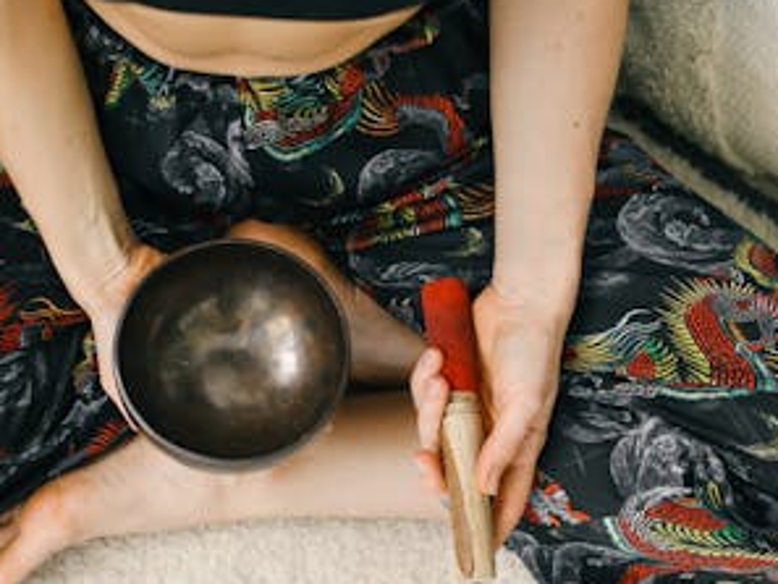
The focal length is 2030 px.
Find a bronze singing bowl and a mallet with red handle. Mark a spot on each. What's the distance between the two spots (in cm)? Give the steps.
Bronze singing bowl: pixel (231, 354), depth ≈ 124.0 cm
Mallet with red handle: pixel (462, 425), depth ≈ 118.3 cm
Difference across the image ≈ 14.2 cm
Depth difference = 124.0 - 118.3 = 5.7 cm
Total distance = sqrt(difference across the image^2 + depth difference^2) = sqrt(14.2^2 + 5.7^2) = 15.3 cm
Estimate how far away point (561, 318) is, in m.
1.27
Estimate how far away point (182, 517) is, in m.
1.38
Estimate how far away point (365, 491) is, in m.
1.38
